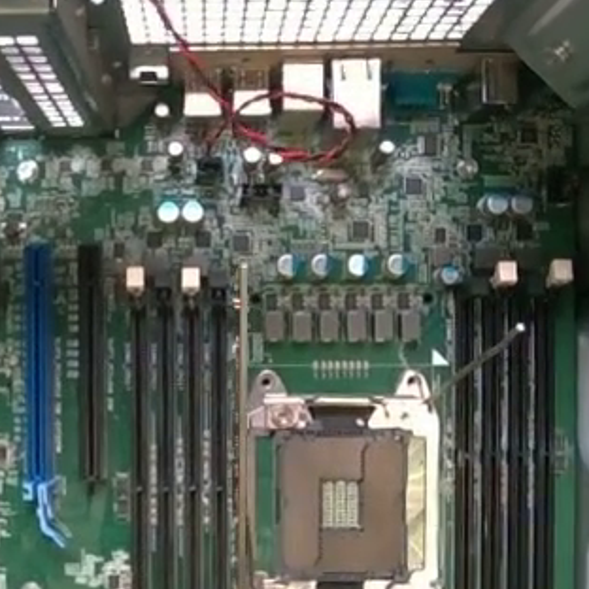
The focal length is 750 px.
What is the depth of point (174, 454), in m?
0.290
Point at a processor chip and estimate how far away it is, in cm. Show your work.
Location: (344, 484)
Edge pixels: (343, 435), (343, 580)
Size in pixels = 580 - 435 = 145 px
Real size ~ 5.7 cm
Depth = focal length * real size / size in pixels = 750 * 5.7 / 145 = 29.5 cm
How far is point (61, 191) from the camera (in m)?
0.292
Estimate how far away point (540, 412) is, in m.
0.284
